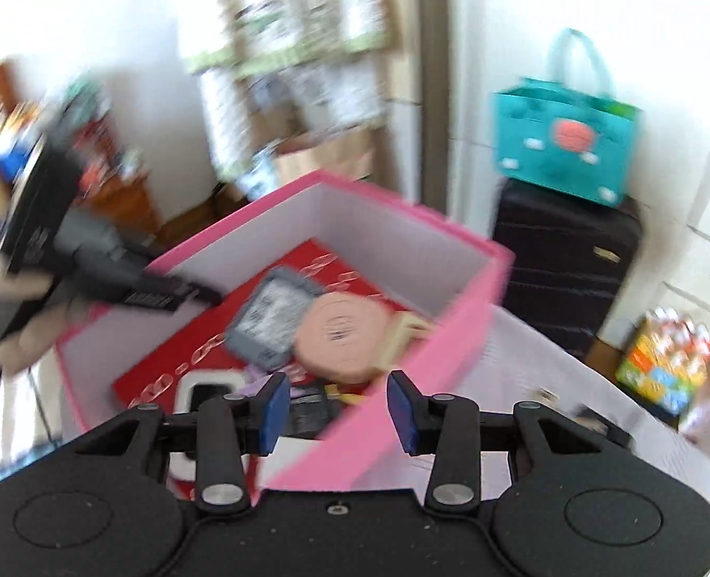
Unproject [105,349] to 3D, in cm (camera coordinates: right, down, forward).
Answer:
(-21.0, 5.1, 27.8)

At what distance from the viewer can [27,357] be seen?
0.653 feet

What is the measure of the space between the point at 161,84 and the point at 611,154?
1.543 metres

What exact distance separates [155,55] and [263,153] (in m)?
0.646

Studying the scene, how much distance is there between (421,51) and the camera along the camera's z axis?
1.054 meters

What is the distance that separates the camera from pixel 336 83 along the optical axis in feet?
3.883

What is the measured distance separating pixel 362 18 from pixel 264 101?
68.6cm

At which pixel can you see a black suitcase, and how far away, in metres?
[567,267], 0.807 metres

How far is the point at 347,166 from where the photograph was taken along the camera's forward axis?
4.046 ft

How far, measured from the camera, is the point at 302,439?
10.74 inches

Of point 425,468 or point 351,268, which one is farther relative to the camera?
point 351,268

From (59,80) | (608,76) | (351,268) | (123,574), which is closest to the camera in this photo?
(123,574)

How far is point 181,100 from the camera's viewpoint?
1372 millimetres

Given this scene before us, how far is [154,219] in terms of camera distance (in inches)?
46.39

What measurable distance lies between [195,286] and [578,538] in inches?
12.36

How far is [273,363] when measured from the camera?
1.036 ft

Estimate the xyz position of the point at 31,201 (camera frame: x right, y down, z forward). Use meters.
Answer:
(-0.177, -0.049, 0.156)

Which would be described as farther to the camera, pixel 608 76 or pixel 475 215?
pixel 475 215
